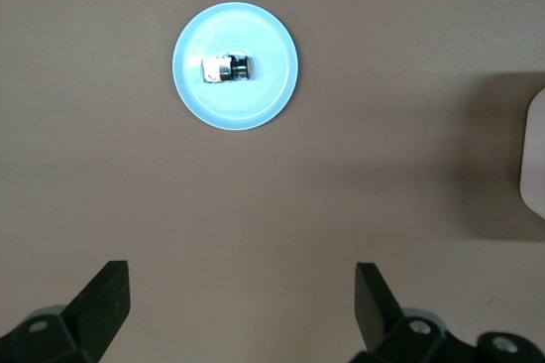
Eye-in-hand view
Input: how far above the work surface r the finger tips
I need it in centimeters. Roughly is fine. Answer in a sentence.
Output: To bring its tips level with the work surface, the hand must descend 44 centimetres.
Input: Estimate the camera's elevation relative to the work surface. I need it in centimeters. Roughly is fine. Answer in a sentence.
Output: The camera is 59 centimetres above the work surface.
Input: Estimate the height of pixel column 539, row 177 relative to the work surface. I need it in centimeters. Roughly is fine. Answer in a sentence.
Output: Pixel column 539, row 177 is 7 centimetres above the work surface.
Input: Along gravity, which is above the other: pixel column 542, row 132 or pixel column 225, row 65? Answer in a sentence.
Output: The one that's higher is pixel column 542, row 132.
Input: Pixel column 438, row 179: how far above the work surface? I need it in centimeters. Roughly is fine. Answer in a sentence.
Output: Measured up from the work surface, pixel column 438, row 179 is at 0 centimetres.
